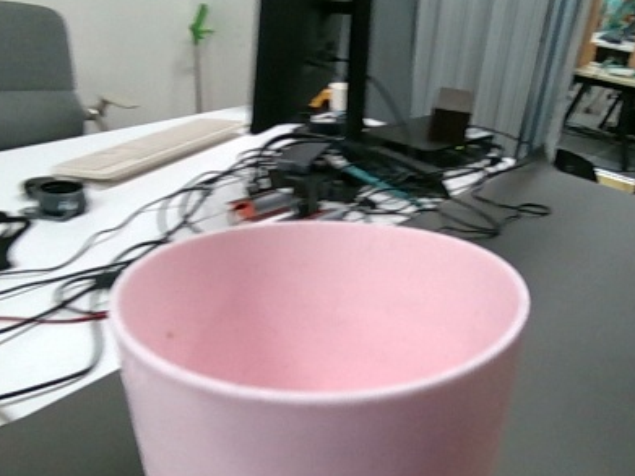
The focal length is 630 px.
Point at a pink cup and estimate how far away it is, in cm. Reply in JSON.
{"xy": [320, 369], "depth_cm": 14.1}
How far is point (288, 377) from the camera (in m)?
0.14
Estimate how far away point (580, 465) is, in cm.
58.9
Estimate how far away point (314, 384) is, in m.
0.14
